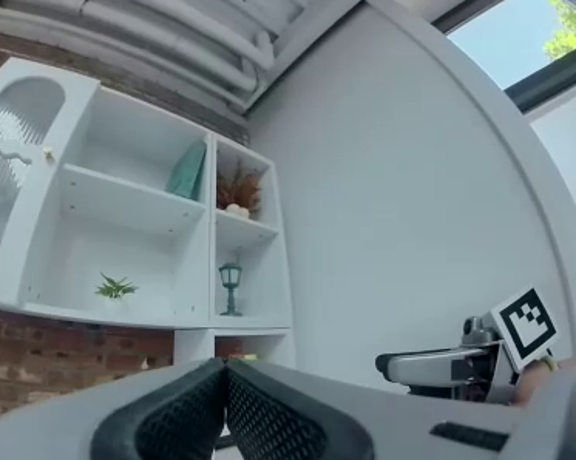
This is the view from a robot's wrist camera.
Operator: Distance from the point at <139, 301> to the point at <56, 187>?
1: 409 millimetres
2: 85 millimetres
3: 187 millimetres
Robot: 1
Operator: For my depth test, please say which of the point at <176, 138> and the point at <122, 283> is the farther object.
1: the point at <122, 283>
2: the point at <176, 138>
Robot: 2
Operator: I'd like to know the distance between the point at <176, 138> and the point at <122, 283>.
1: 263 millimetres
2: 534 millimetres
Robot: 2
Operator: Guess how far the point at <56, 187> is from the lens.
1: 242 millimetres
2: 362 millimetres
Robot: 2
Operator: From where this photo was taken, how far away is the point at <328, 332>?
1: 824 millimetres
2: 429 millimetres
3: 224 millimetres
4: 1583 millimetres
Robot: 1
